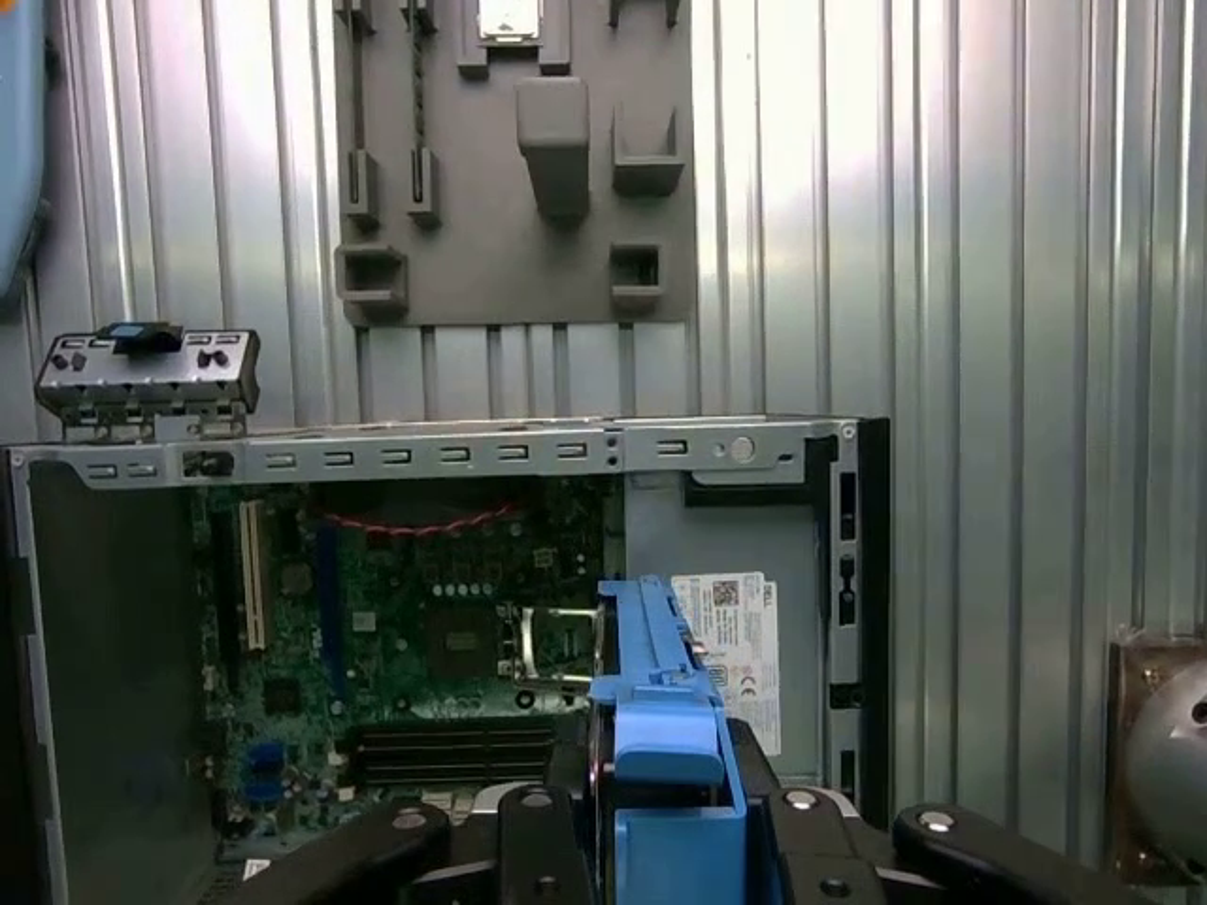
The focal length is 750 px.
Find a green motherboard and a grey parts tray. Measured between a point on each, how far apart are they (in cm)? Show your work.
Green motherboard: at (400, 626), depth ≈ 44.3 cm
Grey parts tray: at (534, 198), depth ≈ 40.7 cm
Gap in the image plane ≈ 25.6 cm
Depth gap = 44.3 - 40.7 = 3.6 cm
Distance = sqrt(gap in the image plane^2 + depth gap^2) = sqrt(25.6^2 + 3.6^2) = 25.9 cm
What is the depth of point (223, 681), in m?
0.45
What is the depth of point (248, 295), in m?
0.45
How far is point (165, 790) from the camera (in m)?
0.40
